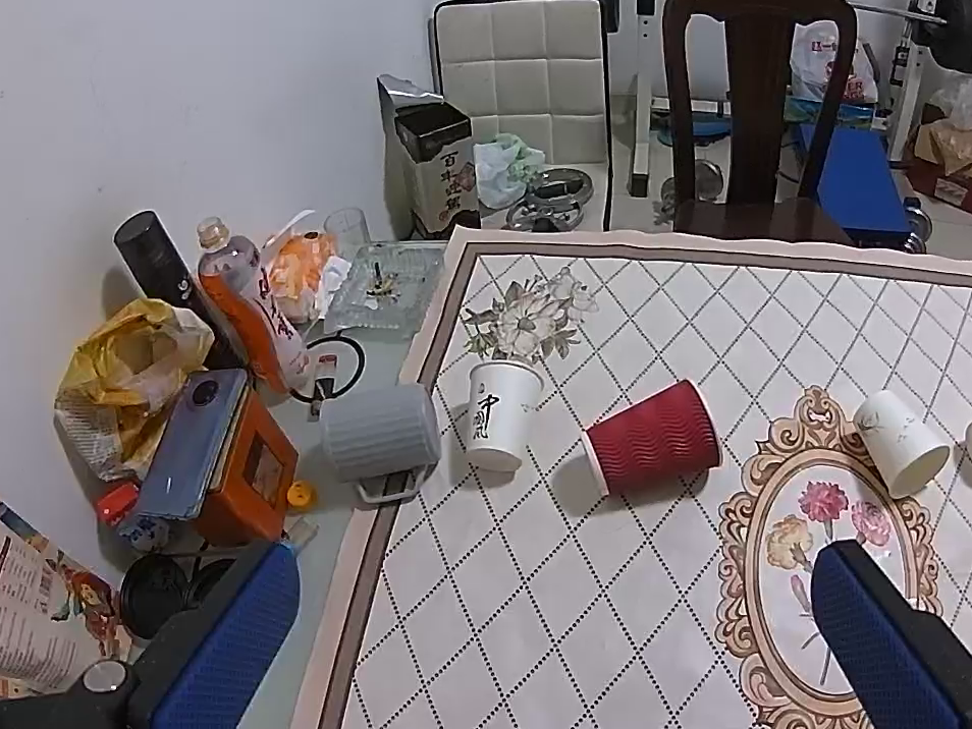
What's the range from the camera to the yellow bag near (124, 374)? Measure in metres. ~0.494 m
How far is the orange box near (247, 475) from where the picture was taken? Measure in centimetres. ~51.5 cm
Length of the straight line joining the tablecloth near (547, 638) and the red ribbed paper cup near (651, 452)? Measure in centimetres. ~18.1 cm
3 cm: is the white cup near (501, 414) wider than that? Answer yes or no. Yes
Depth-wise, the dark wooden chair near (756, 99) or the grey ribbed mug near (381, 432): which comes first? The grey ribbed mug
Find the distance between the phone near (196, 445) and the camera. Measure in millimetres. ~483 mm
